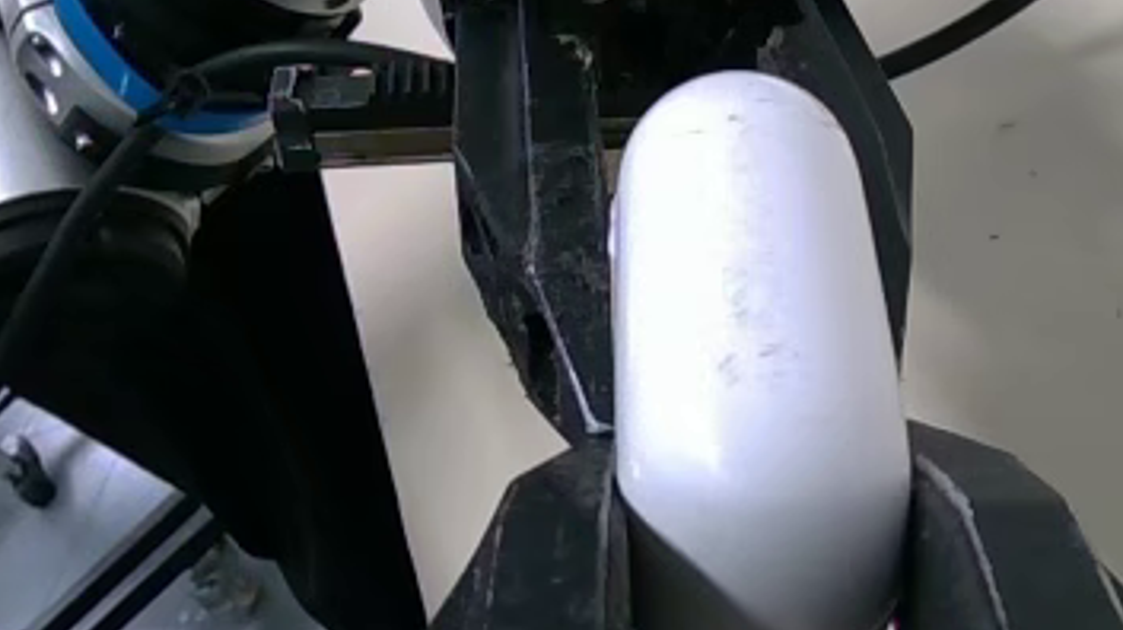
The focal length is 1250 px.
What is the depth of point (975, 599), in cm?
7.1
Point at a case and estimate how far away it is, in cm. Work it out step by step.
Position in the image: (755, 396)
Edge pixels: (614, 425), (900, 417)
Size in the image = √((900 − 614)² + (425 − 417)²) = 286 px
Real size ≈ 2.0 cm
Distance = focal length × real size / size in the image = 1250 × 2.0 / 286 = 8.7 cm
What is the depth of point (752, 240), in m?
0.091
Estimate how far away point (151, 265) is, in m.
0.316
